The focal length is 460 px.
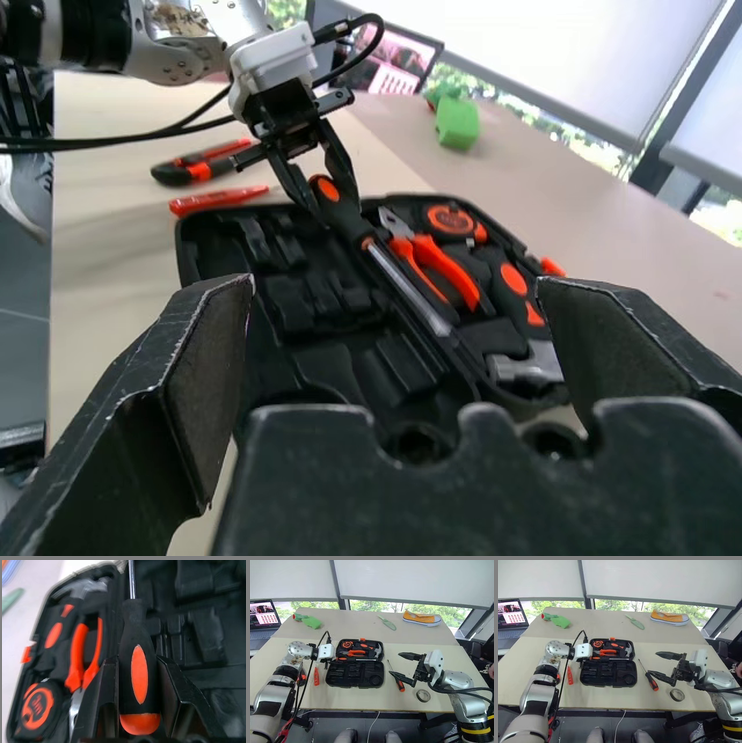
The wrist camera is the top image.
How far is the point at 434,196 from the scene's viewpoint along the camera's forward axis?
46.0 cm

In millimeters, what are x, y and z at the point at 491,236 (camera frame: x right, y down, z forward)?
(120, -37, 433)

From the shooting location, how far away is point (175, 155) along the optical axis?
1.570 feet

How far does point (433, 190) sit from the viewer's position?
1.787 feet

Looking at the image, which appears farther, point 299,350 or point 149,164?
point 149,164

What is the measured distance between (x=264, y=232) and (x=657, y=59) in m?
0.760

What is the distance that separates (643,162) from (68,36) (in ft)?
2.824

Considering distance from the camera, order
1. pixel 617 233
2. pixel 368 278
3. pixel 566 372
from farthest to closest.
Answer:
pixel 617 233 > pixel 368 278 > pixel 566 372

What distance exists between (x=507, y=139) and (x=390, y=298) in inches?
22.45

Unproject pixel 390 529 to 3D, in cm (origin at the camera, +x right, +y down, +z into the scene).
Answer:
(0.2, 2.2, 3.9)

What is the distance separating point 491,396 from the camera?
273 mm

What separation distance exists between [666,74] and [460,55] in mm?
418

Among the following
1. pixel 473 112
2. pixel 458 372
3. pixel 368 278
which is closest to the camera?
pixel 458 372

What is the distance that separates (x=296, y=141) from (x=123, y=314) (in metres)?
0.181

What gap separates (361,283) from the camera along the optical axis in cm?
34.1

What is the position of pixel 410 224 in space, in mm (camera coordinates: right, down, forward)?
(41, -47, 422)

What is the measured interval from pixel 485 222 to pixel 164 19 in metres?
0.318

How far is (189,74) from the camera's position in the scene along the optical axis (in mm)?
349

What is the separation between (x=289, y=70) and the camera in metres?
0.318

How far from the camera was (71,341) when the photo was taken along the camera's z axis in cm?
26.9

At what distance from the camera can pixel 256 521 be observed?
0.040 metres

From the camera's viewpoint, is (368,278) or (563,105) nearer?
(368,278)

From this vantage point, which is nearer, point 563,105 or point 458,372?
point 458,372
